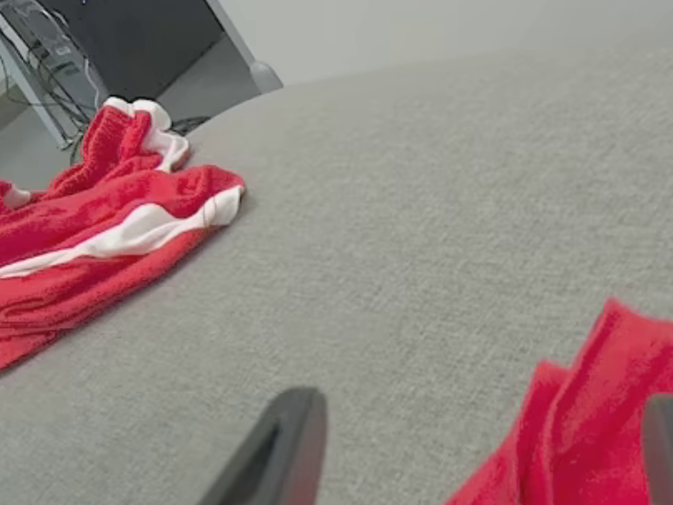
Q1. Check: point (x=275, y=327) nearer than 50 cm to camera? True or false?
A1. true

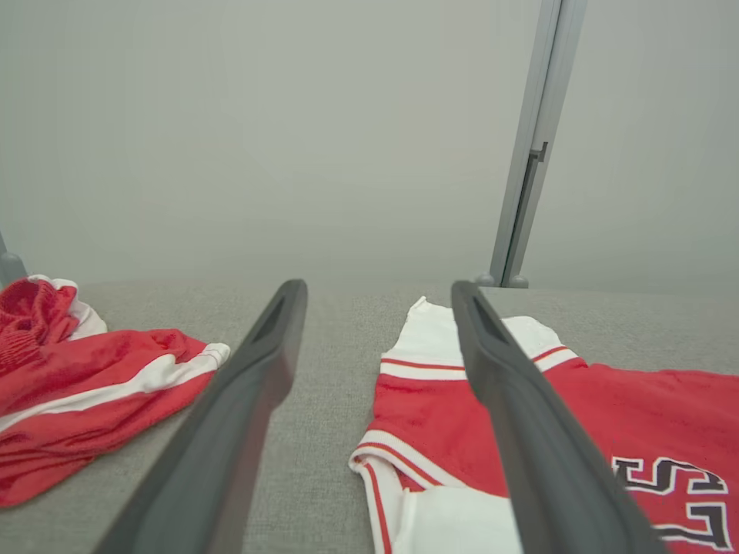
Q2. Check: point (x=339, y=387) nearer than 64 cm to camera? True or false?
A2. true

